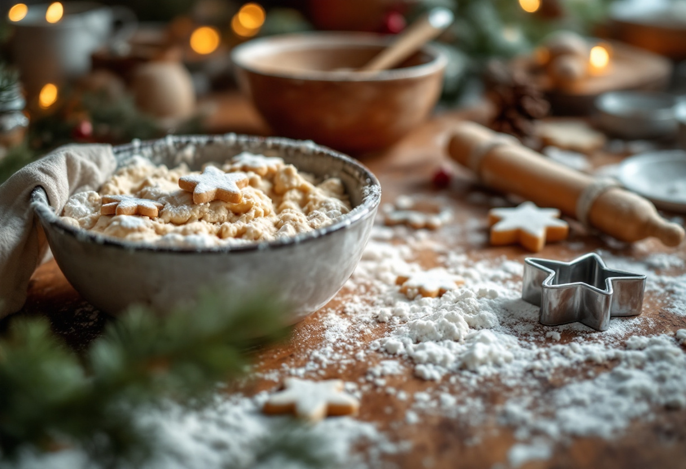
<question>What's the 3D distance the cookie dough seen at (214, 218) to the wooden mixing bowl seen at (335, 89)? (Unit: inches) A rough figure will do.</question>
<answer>11</answer>
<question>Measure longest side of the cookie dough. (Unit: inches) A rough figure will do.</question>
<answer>7</answer>
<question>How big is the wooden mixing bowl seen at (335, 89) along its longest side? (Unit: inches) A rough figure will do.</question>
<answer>7</answer>
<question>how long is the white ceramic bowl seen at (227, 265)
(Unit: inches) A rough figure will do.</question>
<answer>7</answer>
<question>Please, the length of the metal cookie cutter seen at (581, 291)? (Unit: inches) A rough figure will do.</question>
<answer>3</answer>
